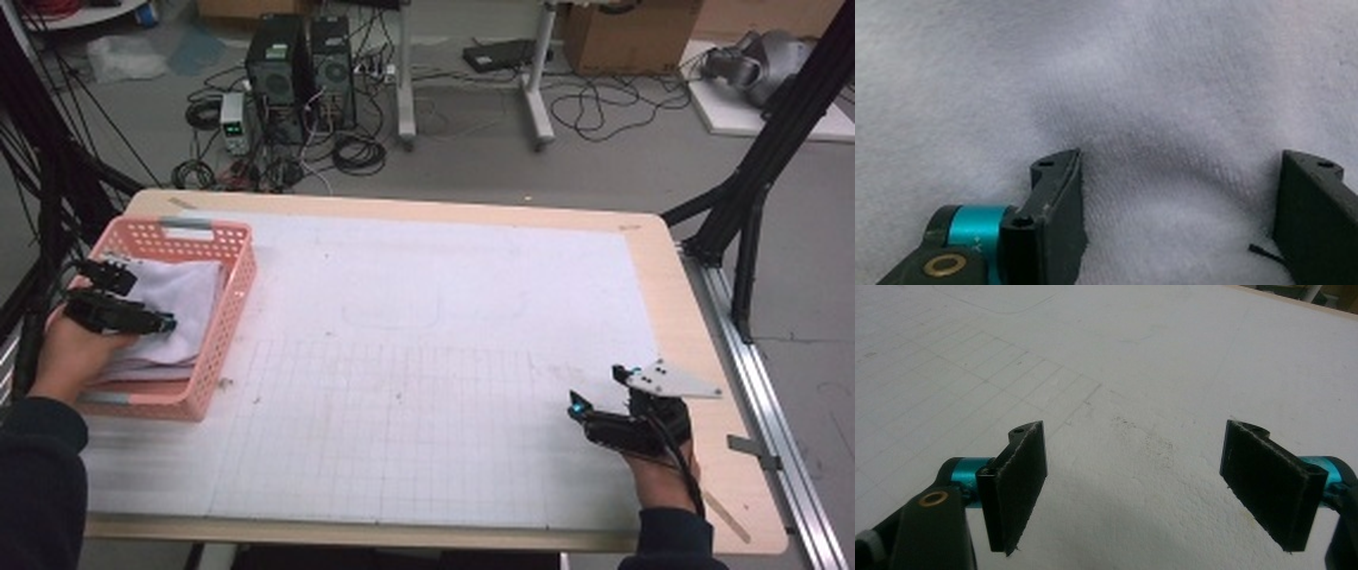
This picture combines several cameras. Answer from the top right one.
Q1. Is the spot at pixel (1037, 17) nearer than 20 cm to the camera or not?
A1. yes

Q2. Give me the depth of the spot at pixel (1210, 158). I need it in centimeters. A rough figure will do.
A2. 11 cm

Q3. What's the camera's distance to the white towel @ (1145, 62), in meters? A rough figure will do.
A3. 0.12 m

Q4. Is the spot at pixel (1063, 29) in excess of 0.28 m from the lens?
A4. no

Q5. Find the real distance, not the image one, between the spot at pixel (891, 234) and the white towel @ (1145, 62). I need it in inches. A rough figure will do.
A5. 3 in

